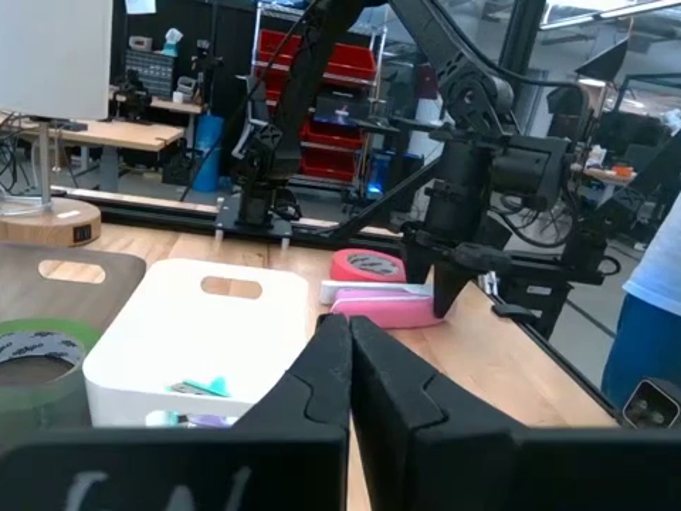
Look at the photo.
Judging by eye, the surface at column 490, row 230 is 59.2 centimeters from the camera.
The distance between the camera and the surface at column 288, row 305 comes out to 42.2 centimeters.
The z-distance from the camera to the surface at column 56, row 297 is 39.9 centimeters.
The surface at column 400, row 270 lies at roughly 66.5 centimeters from the camera.
